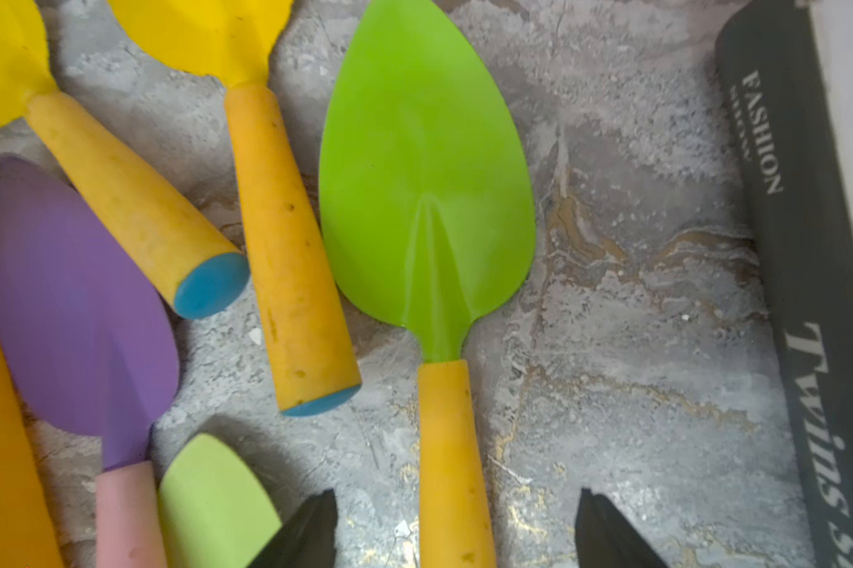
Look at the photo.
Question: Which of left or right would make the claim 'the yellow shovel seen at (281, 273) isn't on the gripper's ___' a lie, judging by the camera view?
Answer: left

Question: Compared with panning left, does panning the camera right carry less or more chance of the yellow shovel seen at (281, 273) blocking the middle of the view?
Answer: less

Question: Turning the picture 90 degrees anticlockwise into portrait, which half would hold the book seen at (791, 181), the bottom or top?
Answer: top

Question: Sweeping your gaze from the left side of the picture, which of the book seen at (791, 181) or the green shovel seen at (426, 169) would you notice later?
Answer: the book

